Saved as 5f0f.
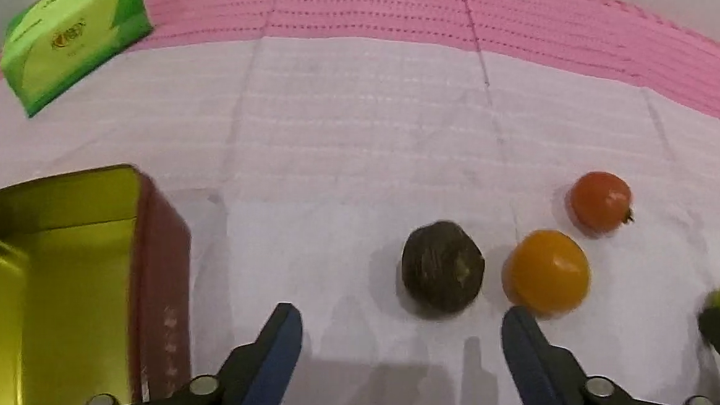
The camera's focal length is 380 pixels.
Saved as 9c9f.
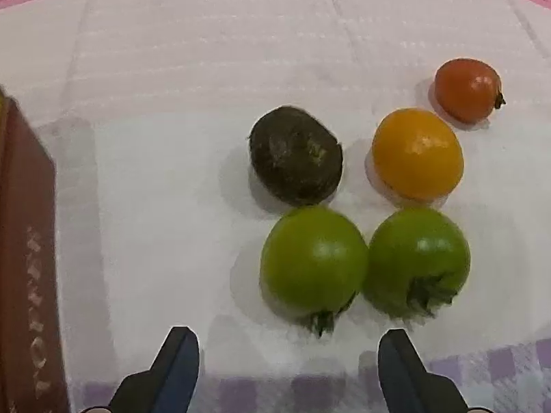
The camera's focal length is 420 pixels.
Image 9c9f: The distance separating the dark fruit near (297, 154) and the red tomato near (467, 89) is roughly 93 millimeters.
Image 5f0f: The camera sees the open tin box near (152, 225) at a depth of 125 millimeters.
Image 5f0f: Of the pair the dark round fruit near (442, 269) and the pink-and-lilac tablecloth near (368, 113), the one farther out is the pink-and-lilac tablecloth.
